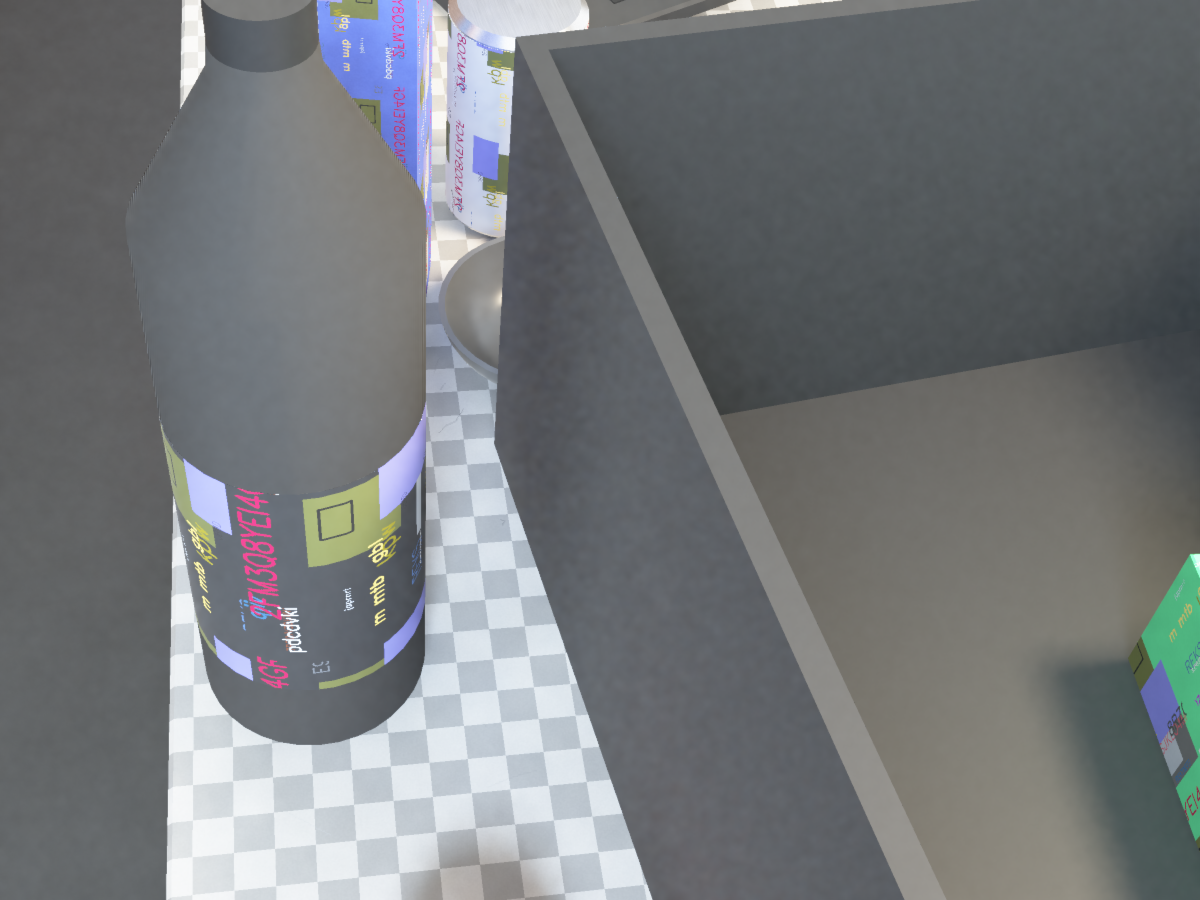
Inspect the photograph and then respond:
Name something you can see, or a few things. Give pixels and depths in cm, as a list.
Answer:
- bottle (289, 378): 47.1 cm

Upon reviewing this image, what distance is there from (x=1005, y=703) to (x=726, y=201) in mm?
235

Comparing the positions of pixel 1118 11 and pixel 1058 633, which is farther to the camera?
pixel 1058 633

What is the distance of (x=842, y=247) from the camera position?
692mm

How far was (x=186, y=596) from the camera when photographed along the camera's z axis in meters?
0.668

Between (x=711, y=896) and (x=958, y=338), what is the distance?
1.121 ft

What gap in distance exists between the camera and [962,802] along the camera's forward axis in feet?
2.073

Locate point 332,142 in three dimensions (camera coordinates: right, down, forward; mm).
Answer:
(-73, -84, 443)

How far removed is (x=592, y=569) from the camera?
59.8 cm

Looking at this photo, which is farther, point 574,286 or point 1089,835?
point 1089,835

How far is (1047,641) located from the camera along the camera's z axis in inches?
27.00

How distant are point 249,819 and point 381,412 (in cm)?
19.3

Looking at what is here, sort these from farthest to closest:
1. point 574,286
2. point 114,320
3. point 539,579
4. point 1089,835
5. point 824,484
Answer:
point 114,320, point 824,484, point 539,579, point 1089,835, point 574,286

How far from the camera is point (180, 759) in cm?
61.9

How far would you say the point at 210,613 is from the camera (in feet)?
1.909

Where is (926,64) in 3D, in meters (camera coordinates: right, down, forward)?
(0.127, -0.149, 0.626)

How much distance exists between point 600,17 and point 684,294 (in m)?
0.317

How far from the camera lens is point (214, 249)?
0.446 metres
